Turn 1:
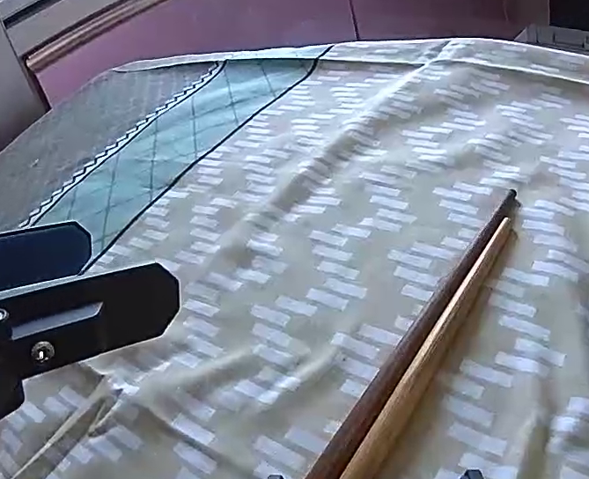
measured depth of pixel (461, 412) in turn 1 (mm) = 135
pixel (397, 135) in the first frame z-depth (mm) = 259
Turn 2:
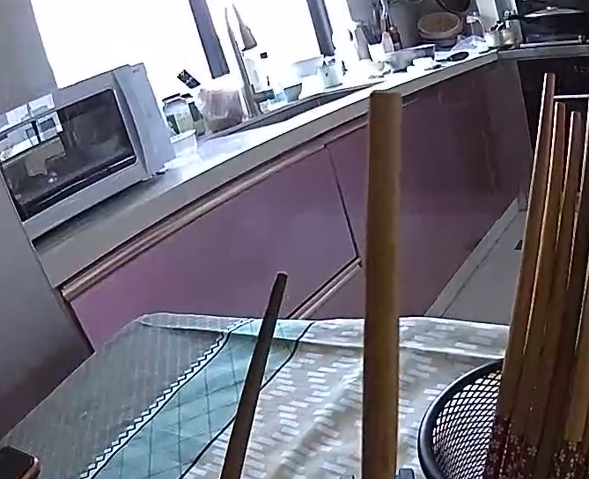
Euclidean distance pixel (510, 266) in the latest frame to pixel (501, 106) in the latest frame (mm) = 784
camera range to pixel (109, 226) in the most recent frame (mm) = 840
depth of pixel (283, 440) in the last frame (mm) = 349
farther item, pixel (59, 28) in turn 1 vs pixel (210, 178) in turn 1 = pixel (59, 28) in turn 1
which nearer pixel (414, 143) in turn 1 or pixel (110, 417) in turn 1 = pixel (110, 417) in turn 1
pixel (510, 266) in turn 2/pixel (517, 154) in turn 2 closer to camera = pixel (510, 266) in turn 2
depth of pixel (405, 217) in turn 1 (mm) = 206
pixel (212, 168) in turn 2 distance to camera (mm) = 1005
